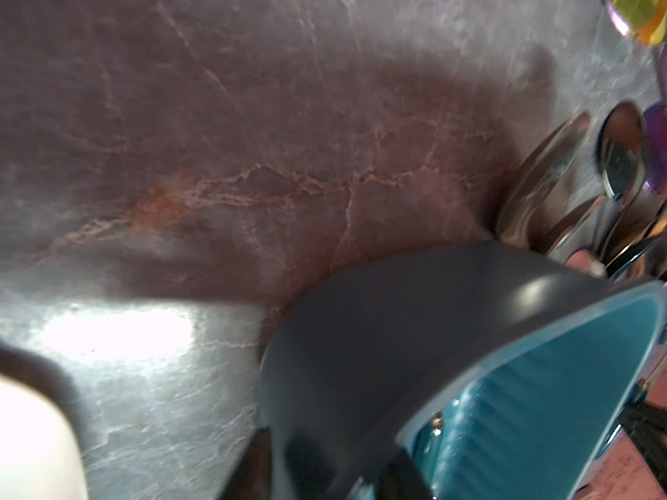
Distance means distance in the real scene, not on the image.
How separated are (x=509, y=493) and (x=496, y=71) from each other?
211 mm

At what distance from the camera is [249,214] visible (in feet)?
0.35

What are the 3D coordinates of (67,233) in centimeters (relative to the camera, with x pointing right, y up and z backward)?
(-6.5, 0.4, -8.4)

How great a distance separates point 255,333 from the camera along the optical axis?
12.5 cm

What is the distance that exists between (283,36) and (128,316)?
0.09m

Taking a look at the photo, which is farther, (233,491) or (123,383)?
(123,383)

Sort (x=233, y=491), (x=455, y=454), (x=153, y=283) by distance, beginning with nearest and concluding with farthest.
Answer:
1. (x=233, y=491)
2. (x=153, y=283)
3. (x=455, y=454)

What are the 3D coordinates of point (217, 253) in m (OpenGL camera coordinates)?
(-0.036, -0.001, -0.106)

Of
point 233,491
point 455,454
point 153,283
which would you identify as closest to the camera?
point 233,491

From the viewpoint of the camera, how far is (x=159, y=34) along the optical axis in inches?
3.08

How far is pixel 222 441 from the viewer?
0.14m

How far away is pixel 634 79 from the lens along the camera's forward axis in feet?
0.61

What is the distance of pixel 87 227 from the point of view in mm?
86

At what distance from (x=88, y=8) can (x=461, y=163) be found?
129 mm

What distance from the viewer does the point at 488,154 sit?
15.2 centimetres

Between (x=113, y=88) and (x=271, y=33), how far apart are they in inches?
1.59

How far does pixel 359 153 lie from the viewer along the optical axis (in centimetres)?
11.8

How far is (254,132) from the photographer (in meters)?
0.10

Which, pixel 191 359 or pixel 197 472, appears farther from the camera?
pixel 197 472

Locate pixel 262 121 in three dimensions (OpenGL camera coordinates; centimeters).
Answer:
(-2.0, 3.4, -9.8)

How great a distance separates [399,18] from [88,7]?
82mm

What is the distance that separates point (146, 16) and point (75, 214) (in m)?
0.05

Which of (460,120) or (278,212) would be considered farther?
(460,120)
